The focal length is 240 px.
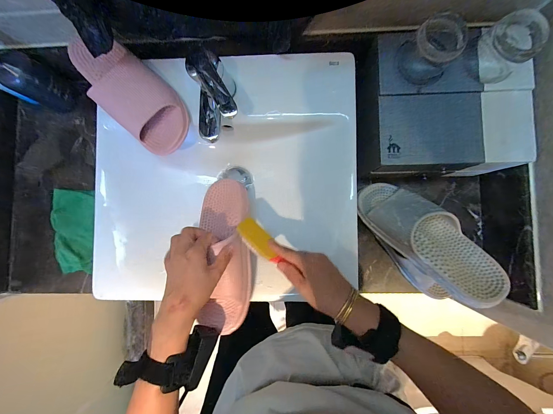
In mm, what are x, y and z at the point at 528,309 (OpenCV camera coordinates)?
(457, 186, 444)

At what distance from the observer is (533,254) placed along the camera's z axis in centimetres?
43.2

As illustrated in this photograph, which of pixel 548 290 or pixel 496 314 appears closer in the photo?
pixel 548 290

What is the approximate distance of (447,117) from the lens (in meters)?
0.42

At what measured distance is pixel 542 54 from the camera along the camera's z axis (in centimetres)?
41.8

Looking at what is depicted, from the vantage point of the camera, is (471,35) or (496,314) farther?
(496,314)

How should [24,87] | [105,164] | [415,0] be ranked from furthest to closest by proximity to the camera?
[24,87], [105,164], [415,0]

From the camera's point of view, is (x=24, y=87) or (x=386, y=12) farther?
(x=24, y=87)

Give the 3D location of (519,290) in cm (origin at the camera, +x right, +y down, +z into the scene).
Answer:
(45.1, 15.5, 45.4)

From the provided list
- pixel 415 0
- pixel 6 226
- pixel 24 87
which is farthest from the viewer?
pixel 6 226

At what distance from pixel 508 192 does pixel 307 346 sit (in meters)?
0.48

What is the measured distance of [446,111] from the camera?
41.8 cm

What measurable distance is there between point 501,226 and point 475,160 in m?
0.18

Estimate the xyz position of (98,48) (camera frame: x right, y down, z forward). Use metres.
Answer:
(-0.242, -0.216, 0.332)

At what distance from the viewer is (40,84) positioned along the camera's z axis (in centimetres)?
52.1

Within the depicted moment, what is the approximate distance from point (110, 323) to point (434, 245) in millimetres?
1238

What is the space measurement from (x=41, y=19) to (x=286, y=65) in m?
0.44

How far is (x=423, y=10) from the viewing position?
1.281 ft

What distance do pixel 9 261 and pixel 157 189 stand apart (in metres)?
0.43

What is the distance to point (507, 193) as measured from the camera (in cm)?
47.5

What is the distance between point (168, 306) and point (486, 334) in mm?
1583

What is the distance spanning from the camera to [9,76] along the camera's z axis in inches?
19.09

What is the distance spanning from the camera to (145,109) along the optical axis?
39.8 centimetres
